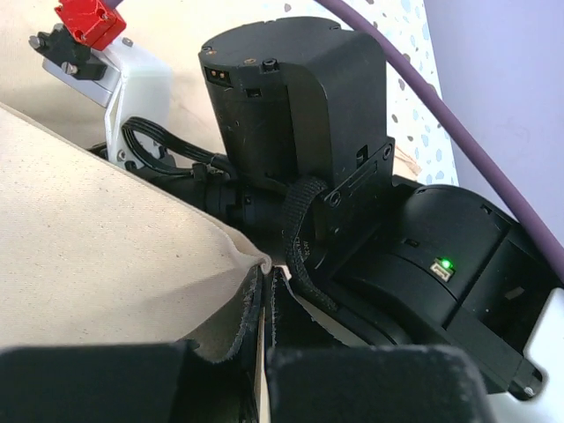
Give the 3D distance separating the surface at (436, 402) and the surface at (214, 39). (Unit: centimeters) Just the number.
14

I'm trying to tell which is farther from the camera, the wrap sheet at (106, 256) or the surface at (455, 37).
surface at (455, 37)

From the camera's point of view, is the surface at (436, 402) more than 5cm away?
No.

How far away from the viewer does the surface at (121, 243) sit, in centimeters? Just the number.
15

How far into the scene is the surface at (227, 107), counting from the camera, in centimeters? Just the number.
13

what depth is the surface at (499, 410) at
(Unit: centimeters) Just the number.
11

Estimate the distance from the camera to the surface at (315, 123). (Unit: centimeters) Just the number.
12

